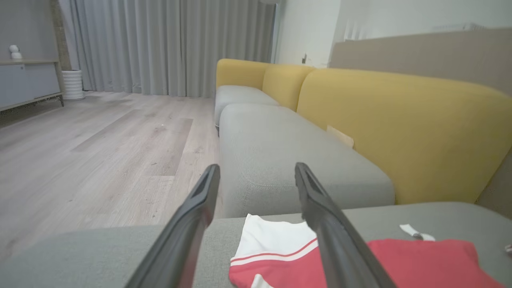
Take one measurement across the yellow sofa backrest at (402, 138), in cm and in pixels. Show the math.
Actual size: about 47.8 cm
Edges: (396, 199), (410, 75)
Size in pixels = sqrt((410 - 396)^2 + (199 - 75)^2) = 125 px
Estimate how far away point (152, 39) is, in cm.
296.3
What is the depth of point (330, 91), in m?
1.152
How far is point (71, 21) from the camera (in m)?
2.608
